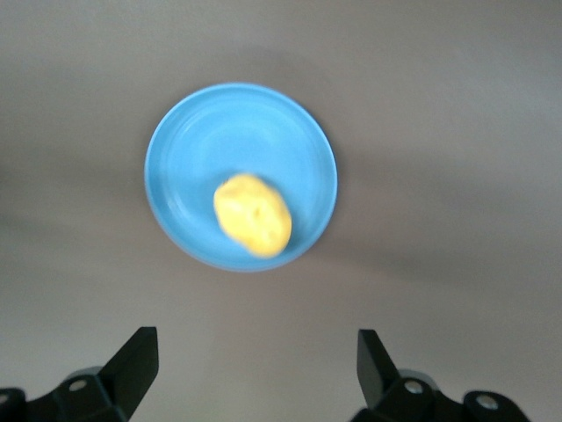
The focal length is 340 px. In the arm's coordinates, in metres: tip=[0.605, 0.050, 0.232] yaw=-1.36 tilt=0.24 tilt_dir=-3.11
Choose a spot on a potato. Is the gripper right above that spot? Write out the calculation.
Potato: pixel (252, 213)
Going straight down, the gripper lands at: (278, 207)
Offset right in the image ≈ -0.025 m
Offset up in the image ≈ -0.002 m
Image right, in the arm's axes = (cos(yaw), sin(yaw)) = (cos(-1.36), sin(-1.36)) = (0.209, -0.978)
Image up, in the arm's axes = (-sin(yaw), cos(yaw)) = (0.978, 0.209)
Move = offset right × image right + offset up × image up = -0.025 × (0.209, -0.978) + (-0.002) × (0.978, 0.209) = (-0.007, 0.024) m
Target = tip + move = (0.605, 0.050) + (-0.007, 0.024) = (0.598, 0.074) m
Length of the move = √((-0.007)² + 0.024²) = 0.025 m
Lined up (within 0.02 m)? 0.025 ≥ 0.02, so no
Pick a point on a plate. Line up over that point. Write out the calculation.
Plate: pixel (231, 129)
Going straight down, the gripper lands at: (278, 207)
Offset right in the image ≈ -0.050 m
Offset up in the image ≈ 0.073 m
Image right, in the arm's axes = (cos(yaw), sin(yaw)) = (cos(-1.36), sin(-1.36)) = (0.209, -0.978)
Image up, in the arm's axes = (-sin(yaw), cos(yaw)) = (0.978, 0.209)
Move = offset right × image right + offset up × image up = -0.050 × (0.209, -0.978) + 0.073 × (0.978, 0.209) = (0.061, 0.064) m
Target = tip + move = (0.605, 0.050) + (0.061, 0.064) = (0.666, 0.114) m
Length of the move = √(0.061² + 0.064²) = 0.088 m
Lined up to begin with (within 0.02 m)? 0.088 ≥ 0.02, so no
